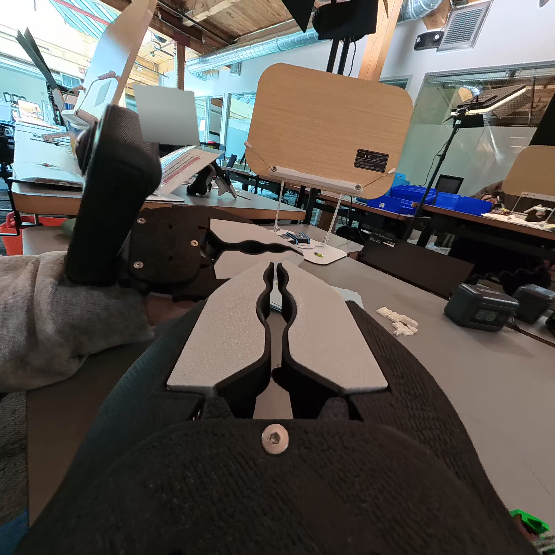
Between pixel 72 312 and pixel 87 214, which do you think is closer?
pixel 87 214

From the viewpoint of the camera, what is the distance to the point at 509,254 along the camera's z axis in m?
1.386

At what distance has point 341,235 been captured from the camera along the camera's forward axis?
2.362 metres

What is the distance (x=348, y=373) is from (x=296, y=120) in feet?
1.927

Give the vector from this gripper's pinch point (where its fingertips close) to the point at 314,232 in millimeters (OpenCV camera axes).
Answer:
(127, -143, 646)

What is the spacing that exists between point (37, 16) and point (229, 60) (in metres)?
3.582

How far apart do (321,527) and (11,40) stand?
27.529 ft

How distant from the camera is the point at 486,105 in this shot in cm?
123.4

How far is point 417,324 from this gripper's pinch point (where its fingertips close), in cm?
29.1

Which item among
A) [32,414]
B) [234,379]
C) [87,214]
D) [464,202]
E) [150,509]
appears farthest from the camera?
[464,202]

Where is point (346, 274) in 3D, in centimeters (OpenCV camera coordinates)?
(14.6, -0.7, 49.0)

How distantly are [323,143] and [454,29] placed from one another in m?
4.153

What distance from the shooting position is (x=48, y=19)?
14.426 ft

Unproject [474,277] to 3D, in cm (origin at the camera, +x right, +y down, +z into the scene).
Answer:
(127.2, -0.3, 150.3)

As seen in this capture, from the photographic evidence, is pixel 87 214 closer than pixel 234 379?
No

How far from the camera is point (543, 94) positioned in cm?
271.0

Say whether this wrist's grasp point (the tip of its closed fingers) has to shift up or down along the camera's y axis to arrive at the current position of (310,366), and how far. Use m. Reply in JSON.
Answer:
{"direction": "down", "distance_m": 0.035}

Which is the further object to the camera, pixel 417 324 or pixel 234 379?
pixel 417 324

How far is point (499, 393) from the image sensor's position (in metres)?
0.250

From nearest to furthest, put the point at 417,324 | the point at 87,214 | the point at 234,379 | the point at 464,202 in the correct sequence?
the point at 234,379 < the point at 87,214 < the point at 417,324 < the point at 464,202

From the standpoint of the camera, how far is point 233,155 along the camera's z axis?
448.0 cm

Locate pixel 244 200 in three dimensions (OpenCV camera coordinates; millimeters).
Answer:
(-116, -268, 810)

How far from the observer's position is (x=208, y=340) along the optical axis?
0.078m

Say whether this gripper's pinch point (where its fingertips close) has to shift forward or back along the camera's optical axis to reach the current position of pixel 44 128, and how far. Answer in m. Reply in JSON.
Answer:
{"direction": "forward", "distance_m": 3.537}

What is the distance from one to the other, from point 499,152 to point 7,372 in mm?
4312

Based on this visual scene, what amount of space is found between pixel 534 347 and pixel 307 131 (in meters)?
0.567

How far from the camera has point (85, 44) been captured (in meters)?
4.672
